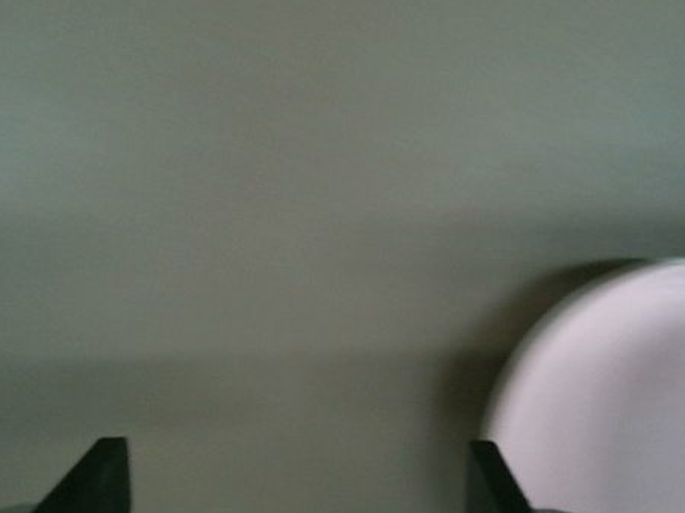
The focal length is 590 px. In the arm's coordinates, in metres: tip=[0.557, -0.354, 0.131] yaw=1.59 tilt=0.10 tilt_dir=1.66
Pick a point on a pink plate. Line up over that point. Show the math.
Pink plate: at (663, 415)
Where the gripper would land: (286, 358)
Error right in the picture ≈ 0.195 m
Error up in the picture ≈ -0.038 m
Picture right, in the arm's axes = (cos(yaw), sin(yaw)) = (cos(1.59), sin(1.59)) = (-0.019, 1.000)
Picture up, in the arm's axes = (-sin(yaw), cos(yaw)) = (-1.000, -0.019)
Move = error right × picture right + error up × picture up = 0.195 × (-0.019, 1.000) + (-0.038) × (-1.000, -0.019) = (0.034, 0.196) m
Target = tip + move = (0.557, -0.354) + (0.034, 0.196) = (0.591, -0.158) m
Length of the move = √(0.034² + 0.196²) = 0.199 m
Lined up to begin with (within 0.02 m)? 0.199 ≥ 0.02, so no
